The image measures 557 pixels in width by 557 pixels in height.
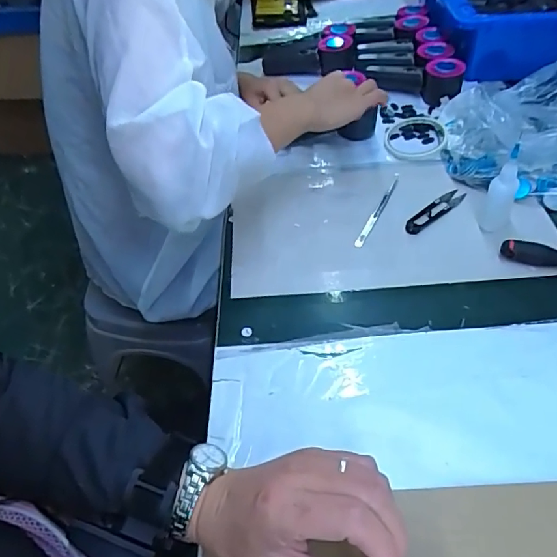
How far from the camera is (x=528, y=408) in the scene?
421mm

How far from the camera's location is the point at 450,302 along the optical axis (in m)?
0.496

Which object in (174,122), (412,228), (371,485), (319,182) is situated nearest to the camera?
(371,485)

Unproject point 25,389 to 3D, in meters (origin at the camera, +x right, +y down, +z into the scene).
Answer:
(-0.185, 0.081, 0.352)

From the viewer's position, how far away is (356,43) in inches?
32.54

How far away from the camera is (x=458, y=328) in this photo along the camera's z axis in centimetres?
47.7

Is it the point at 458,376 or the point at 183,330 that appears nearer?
the point at 458,376

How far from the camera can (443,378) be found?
443 millimetres

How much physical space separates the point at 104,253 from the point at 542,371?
0.564 meters

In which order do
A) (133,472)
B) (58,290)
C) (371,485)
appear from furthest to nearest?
1. (58,290)
2. (133,472)
3. (371,485)

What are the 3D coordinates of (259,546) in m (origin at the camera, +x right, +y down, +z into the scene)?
(-0.011, 0.159, 0.289)

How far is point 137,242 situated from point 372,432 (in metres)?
0.398

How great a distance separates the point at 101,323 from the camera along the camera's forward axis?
0.861 meters

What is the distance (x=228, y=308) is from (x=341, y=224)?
0.181 m

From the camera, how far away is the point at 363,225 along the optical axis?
1.892ft

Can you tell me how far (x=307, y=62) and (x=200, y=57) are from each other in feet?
1.420

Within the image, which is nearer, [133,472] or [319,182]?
[133,472]

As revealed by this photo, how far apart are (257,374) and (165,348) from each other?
0.453 metres

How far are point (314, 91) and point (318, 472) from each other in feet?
1.393

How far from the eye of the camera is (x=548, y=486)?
1.211 ft

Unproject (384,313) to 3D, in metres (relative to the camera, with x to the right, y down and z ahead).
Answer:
(0.108, 0.035, 0.490)

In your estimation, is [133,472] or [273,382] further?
[273,382]

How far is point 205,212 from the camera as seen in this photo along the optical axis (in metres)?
0.444
